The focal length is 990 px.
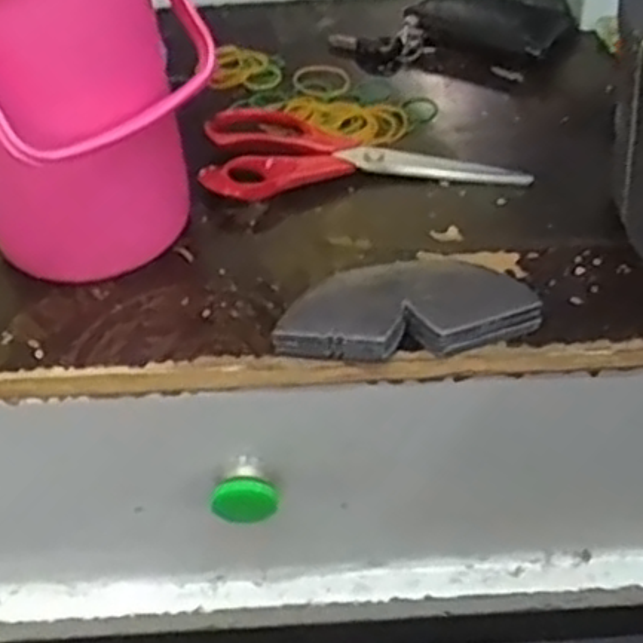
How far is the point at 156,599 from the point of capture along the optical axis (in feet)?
2.213

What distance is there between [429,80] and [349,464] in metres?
0.281

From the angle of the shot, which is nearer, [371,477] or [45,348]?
[45,348]

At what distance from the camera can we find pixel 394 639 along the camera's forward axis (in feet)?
2.432

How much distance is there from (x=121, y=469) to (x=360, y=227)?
0.208m

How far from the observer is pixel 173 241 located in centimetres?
58.9

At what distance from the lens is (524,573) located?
661mm

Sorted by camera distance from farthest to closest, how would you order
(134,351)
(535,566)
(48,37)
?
1. (535,566)
2. (134,351)
3. (48,37)

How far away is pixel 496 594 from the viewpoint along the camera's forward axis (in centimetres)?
66.3

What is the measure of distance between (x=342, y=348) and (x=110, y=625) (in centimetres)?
29.5

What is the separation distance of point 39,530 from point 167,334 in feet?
0.745

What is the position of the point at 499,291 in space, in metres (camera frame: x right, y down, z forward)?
(0.094, -0.016, 0.520)

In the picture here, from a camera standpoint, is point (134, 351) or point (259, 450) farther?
point (259, 450)

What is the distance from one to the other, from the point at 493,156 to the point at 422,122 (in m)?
0.065

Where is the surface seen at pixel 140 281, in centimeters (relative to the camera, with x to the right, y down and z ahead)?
(-10.3, -2.3, 57.2)

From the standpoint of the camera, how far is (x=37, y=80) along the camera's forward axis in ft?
1.586

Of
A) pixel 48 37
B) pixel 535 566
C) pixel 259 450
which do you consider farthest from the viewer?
pixel 535 566

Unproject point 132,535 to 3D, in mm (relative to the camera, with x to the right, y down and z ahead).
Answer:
(-124, 141, 671)

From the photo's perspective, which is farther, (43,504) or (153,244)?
(43,504)

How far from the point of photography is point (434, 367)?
0.522 m

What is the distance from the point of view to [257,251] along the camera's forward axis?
23.56 inches

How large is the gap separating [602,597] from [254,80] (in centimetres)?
43.5

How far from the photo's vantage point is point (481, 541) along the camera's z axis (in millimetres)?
660
